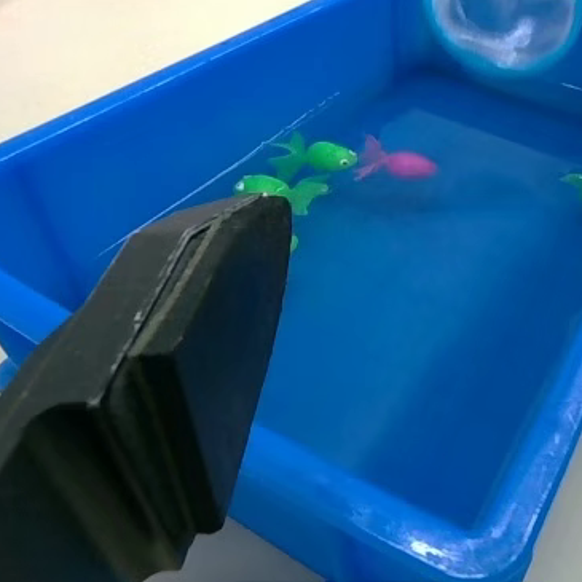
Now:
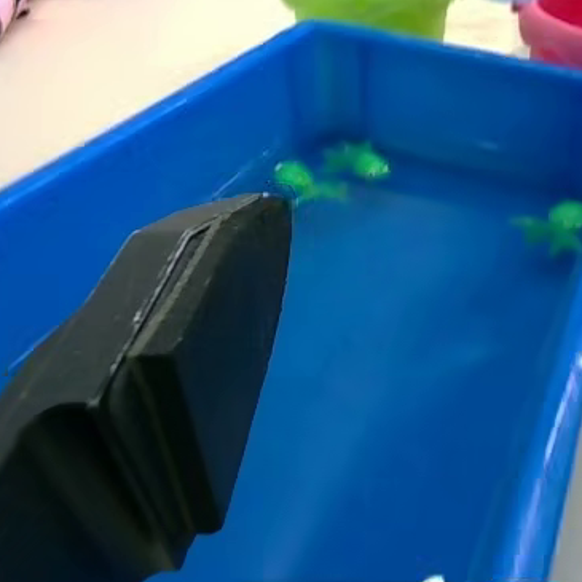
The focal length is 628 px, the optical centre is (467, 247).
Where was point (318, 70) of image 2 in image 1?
[418, 4]
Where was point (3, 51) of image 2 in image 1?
out of view
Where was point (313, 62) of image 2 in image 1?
out of view
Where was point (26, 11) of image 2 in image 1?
out of view
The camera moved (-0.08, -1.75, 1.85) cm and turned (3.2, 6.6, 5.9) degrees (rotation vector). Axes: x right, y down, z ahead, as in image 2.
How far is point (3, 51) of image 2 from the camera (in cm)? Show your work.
Same point in image 1: out of view, so can't triangulate
Estimated depth ≈ 46.5 cm
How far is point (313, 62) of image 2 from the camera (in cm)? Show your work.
Same point in image 1: out of view, so can't triangulate
Estimated depth ≈ 32.3 cm
